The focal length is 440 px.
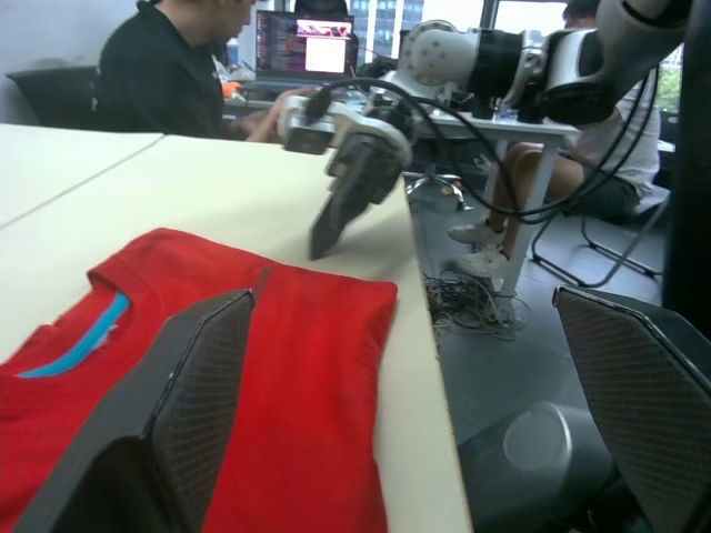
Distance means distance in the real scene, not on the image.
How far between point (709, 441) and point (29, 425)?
25.4cm

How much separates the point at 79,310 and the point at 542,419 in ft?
1.22

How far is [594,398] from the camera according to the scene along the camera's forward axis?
0.280 feet

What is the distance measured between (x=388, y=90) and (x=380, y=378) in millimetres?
243

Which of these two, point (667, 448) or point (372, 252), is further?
point (372, 252)

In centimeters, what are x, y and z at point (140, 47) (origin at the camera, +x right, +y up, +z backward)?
(-43.9, 45.0, -89.2)

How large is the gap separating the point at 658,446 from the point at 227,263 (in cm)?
32.7

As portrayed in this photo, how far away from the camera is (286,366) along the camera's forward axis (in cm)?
25.1

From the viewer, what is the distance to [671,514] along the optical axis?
0.07 metres

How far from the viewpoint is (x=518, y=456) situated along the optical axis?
1.224ft

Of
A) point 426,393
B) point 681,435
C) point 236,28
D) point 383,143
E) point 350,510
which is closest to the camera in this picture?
point 681,435

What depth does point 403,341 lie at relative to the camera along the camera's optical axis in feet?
0.96

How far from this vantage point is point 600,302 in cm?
8.5

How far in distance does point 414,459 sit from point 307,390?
6.5cm

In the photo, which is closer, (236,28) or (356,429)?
(356,429)

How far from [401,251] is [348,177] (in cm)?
9.7

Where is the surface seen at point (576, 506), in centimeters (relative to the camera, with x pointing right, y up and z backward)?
(17.5, -19.0, -34.0)

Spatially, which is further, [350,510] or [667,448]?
[350,510]

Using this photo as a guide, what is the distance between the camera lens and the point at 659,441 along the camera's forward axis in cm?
6.7

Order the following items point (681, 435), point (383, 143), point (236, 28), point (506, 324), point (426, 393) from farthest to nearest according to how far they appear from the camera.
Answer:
1. point (506, 324)
2. point (236, 28)
3. point (383, 143)
4. point (426, 393)
5. point (681, 435)

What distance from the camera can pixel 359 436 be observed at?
21.1 cm

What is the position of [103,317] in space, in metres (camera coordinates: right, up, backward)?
(-0.165, -0.034, -0.286)

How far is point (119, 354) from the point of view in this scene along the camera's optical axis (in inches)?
10.00
